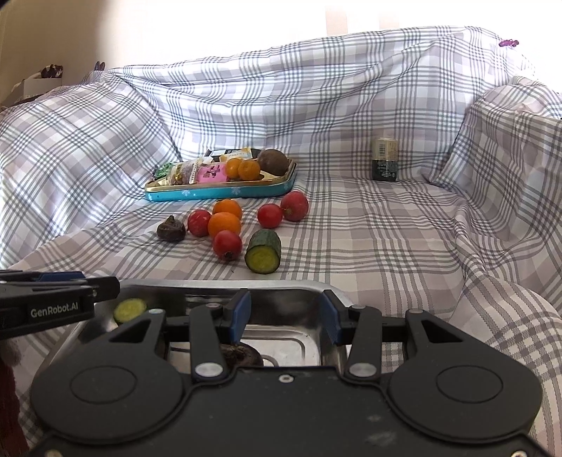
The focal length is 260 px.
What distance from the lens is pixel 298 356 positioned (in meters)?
0.19

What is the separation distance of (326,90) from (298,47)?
0.12 metres

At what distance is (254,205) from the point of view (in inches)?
16.41

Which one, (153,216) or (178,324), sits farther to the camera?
(153,216)

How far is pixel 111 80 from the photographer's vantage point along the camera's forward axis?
1.747 ft

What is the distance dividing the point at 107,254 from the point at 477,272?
40.9 centimetres

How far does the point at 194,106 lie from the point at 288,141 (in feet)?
0.81

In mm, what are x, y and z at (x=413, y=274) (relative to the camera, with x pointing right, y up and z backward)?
(127, -43, -242)

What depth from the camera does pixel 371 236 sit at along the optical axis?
12.22 inches

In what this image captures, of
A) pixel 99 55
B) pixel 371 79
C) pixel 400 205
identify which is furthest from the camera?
pixel 99 55

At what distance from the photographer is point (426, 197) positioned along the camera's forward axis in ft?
1.39

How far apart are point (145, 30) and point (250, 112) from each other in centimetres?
47.3

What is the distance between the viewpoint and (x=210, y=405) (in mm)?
44

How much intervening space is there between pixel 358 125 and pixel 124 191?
524mm

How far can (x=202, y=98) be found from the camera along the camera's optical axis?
0.54m

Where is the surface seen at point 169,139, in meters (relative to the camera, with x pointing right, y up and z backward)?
(-0.309, 0.242, -0.606)

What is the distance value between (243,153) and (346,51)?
336mm

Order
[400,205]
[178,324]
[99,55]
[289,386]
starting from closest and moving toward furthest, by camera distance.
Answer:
1. [289,386]
2. [178,324]
3. [400,205]
4. [99,55]

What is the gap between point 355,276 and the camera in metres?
0.24

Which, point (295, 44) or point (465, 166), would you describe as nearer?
point (465, 166)

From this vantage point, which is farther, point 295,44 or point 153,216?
point 295,44

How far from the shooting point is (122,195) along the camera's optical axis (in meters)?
0.47

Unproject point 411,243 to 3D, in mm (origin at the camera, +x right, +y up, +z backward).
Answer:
(150, -13, -293)
